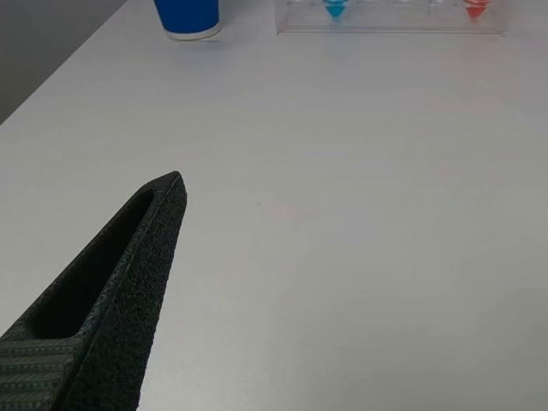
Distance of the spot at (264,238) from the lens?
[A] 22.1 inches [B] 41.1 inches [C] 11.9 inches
[C] 11.9 inches

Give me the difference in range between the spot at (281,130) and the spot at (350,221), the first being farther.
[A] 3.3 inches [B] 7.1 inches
[A] 3.3 inches

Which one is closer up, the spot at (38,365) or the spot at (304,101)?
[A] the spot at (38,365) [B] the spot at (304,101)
[A] the spot at (38,365)

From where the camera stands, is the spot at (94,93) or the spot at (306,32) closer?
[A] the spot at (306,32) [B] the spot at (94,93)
[B] the spot at (94,93)

